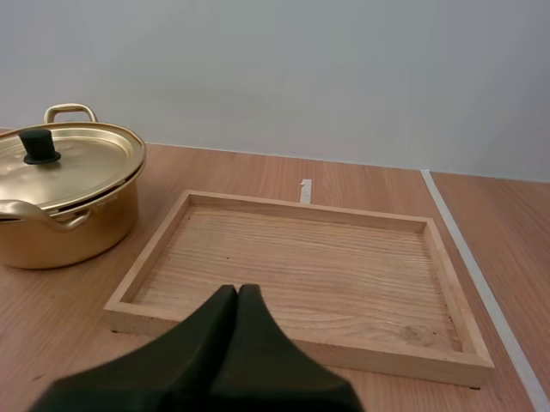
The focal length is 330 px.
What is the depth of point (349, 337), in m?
0.221
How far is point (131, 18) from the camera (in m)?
0.399
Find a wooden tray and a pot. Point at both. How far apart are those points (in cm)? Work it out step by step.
Wooden tray: pixel (359, 285), depth: about 27.8 cm
Pot: pixel (70, 173), depth: about 27.8 cm
Offset across the image: about 26.1 cm
Depth offset = 27.8 - 27.8 = 0.0 cm
Straight-line distance = sqrt(offset across the image^2 + depth offset^2) = sqrt(26.1^2 + 0.0^2) = 26.1 cm
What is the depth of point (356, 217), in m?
0.338
